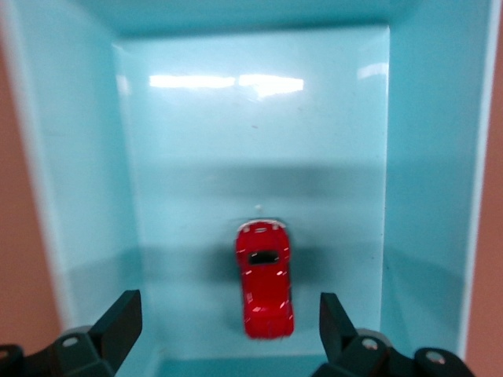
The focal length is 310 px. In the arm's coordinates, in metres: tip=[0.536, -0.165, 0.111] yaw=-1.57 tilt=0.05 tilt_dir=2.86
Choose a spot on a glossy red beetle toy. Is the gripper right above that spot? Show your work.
Glossy red beetle toy: at (266, 288)
Going straight down, the gripper lands at: (240, 245)
Gap right in the picture ≈ 0.020 m
Gap up in the picture ≈ -0.033 m
Picture right, in the arm's axes = (cos(yaw), sin(yaw)) = (cos(-1.57), sin(-1.57)) = (0.001, -1.000)
Picture up, in the arm's axes = (-sin(yaw), cos(yaw)) = (1.000, 0.001)
Move = gap right · picture right + gap up · picture up = 0.020 · (0.001, -1.000) + (-0.033) · (1.000, 0.001) = (-0.033, -0.020) m
Target = tip + move = (0.536, -0.165) + (-0.033, -0.020) = (0.503, -0.185) m
Distance to move = √((-0.033)² + (-0.020)²) = 0.039 m
Lined up (within 0.02 m)? 0.039 ≥ 0.02, so no
